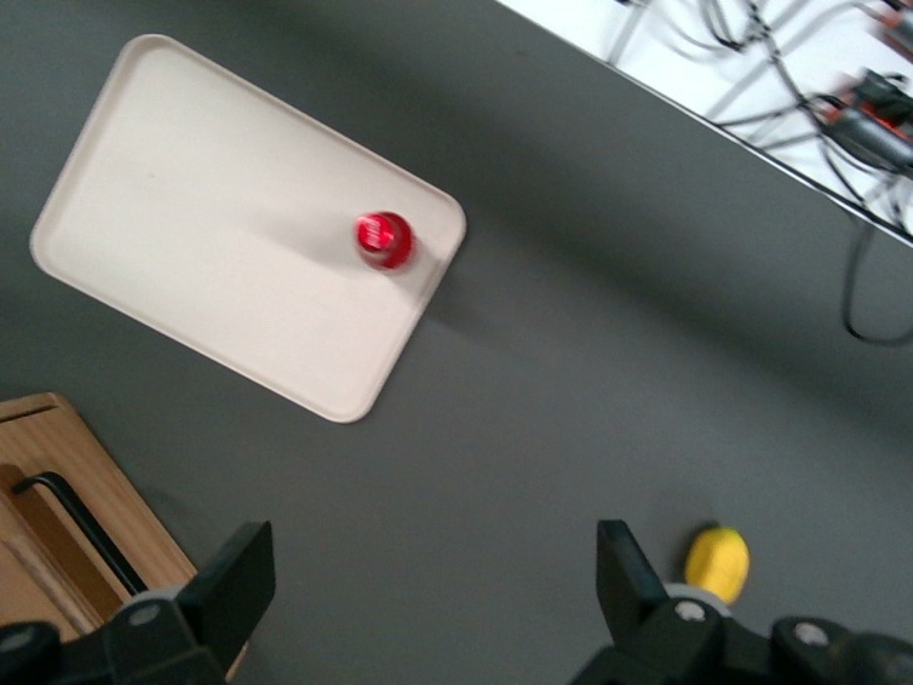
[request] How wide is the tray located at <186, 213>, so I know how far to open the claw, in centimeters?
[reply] 26.9 cm
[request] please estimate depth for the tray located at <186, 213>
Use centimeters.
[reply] 56.4 cm
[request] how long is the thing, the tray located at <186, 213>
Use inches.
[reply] 15.4 in
